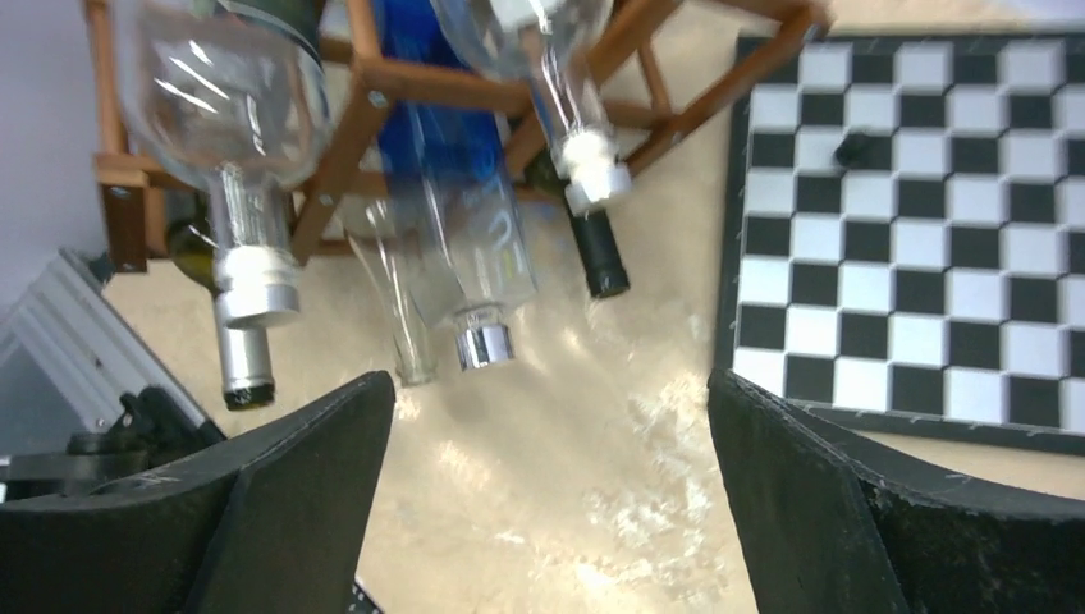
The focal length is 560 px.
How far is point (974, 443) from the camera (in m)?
0.377
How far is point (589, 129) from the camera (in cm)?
26.4
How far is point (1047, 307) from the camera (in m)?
0.380
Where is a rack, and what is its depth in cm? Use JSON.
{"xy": [389, 82], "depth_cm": 26.6}
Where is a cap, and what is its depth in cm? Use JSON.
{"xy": [484, 344], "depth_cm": 31.3}
